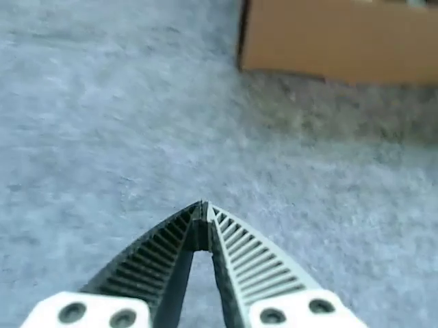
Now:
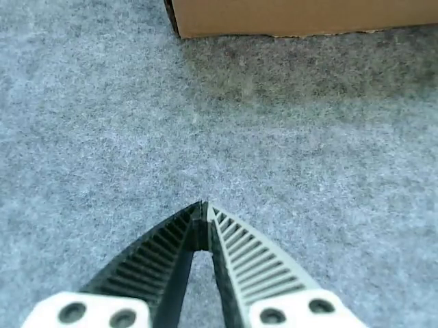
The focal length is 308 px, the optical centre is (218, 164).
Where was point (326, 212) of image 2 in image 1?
[356, 244]
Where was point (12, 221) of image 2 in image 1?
[65, 212]
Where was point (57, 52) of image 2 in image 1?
[128, 66]
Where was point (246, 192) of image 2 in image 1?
[281, 215]
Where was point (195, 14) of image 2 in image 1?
[259, 51]
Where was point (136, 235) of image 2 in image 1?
hidden
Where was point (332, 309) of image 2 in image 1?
on the gripper
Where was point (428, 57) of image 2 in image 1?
out of view
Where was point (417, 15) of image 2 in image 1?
out of view
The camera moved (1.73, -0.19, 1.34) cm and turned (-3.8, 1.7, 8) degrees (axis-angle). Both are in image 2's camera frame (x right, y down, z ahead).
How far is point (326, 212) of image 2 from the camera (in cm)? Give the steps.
Same point in image 1: (356, 244)
Lens distortion: small
With the camera's turn undone = (356, 244) rotated by (3.8, -1.7, -8) degrees = (352, 203)
Shift in x = 352 - 326 = 26 px
Pixels from centre = 352 - 218 = 134 px
Depth = (focal length × move right - pixels from centre × move ahead) / shift = (308 × 1.73 - 134 × 1.34) / 26 = (532.84 - 179.56) / 26 = 353.28 / 26 = 13.6 cm
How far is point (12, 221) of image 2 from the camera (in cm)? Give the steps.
Same point in image 1: (65, 212)
Lens distortion: small
With the camera's turn undone = (65, 212) rotated by (3.8, -1.7, -8) degrees = (62, 213)
Shift in x = 62 - 12 = 50 px
Pixels from centre = 62 - 218 = -156 px
Depth = (focal length × move right - pixels from centre × move ahead) / shift = (308 × 1.73 - (-156) × 1.34) / 50 = (532.84 - (-209.04)) / 50 = 741.88 / 50 = 14.8 cm
